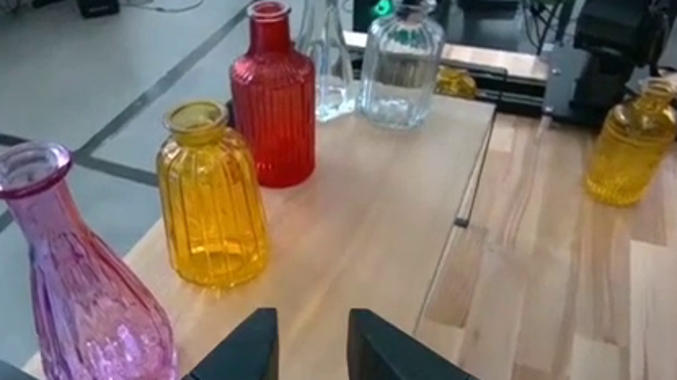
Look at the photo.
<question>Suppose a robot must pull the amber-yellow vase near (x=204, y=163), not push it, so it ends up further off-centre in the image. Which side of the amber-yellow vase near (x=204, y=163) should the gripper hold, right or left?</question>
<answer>Left</answer>
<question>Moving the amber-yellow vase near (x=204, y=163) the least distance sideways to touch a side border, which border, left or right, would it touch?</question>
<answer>Left</answer>
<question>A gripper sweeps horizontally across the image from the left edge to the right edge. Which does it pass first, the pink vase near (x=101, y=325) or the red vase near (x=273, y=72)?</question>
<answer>The pink vase</answer>
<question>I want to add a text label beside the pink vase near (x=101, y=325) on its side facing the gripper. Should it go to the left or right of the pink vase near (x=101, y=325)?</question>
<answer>Right</answer>
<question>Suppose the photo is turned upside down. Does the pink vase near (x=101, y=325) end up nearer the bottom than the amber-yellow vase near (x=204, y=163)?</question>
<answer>No</answer>
